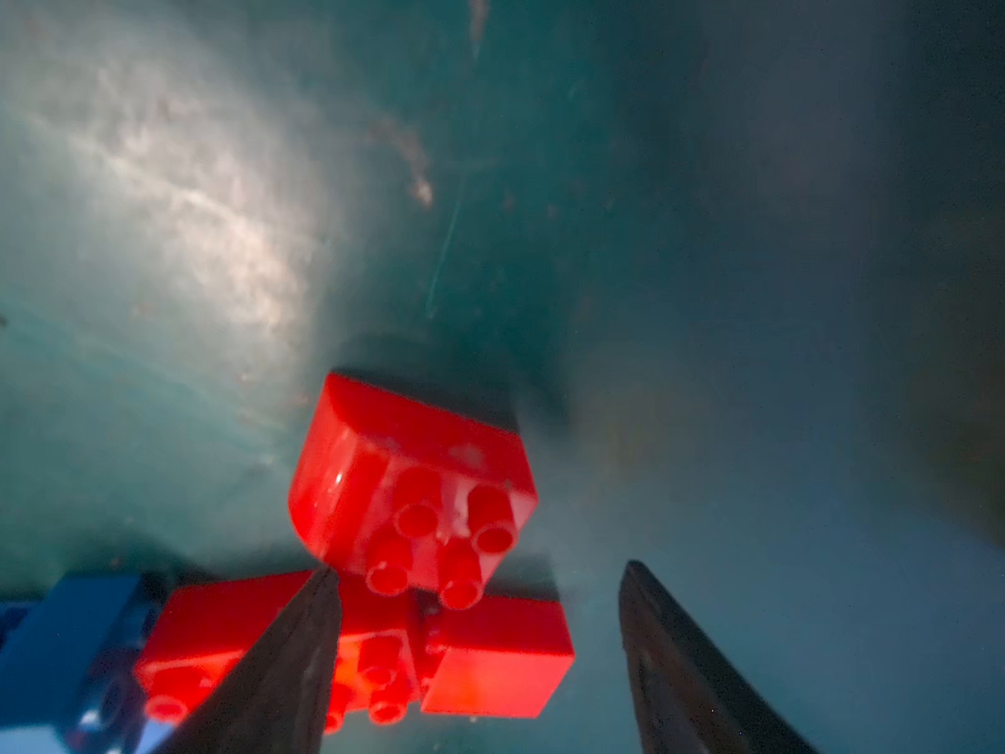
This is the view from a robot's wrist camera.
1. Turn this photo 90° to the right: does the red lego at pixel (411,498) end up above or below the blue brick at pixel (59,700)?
below
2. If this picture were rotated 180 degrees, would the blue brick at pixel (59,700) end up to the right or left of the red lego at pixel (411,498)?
right
